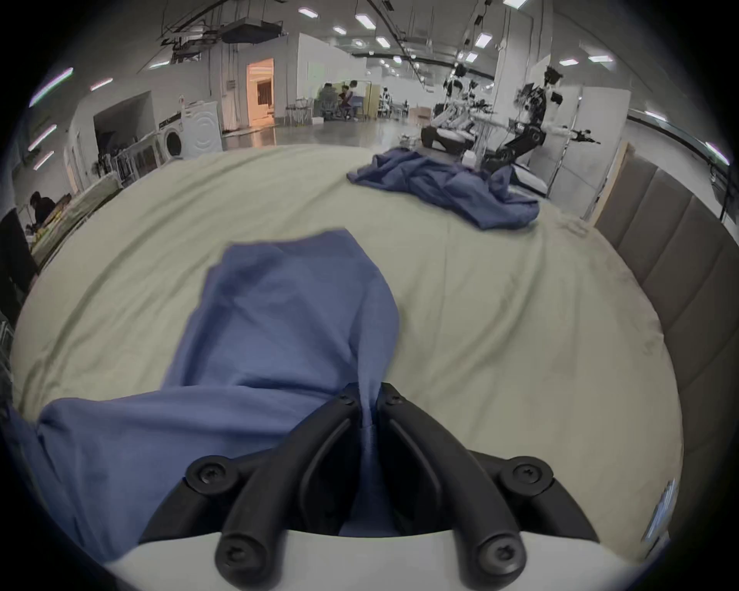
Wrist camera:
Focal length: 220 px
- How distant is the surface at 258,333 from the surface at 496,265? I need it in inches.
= 9.9
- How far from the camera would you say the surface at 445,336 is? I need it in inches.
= 6.3
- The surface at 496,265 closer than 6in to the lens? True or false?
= False
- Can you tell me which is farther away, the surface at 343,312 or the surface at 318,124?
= surface at 318,124
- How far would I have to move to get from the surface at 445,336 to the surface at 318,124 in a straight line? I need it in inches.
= 252.4
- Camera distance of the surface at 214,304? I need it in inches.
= 5.3
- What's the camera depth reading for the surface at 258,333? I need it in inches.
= 5.2
